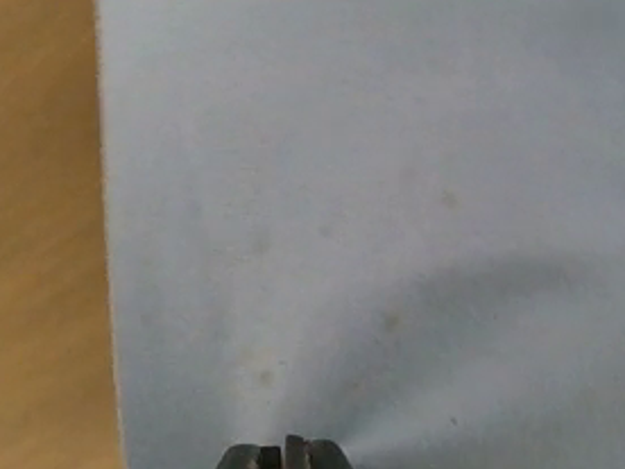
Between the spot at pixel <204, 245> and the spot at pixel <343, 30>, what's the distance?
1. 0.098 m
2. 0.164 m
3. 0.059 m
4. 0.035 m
4
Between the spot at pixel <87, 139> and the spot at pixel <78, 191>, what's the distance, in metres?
0.008 m.
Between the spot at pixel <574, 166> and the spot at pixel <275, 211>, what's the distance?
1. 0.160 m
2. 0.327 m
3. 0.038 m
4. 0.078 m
3
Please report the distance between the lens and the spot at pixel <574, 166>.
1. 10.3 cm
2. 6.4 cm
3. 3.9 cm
1
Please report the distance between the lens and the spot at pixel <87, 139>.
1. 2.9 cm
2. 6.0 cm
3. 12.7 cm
3
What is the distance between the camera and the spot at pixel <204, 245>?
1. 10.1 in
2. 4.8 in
2
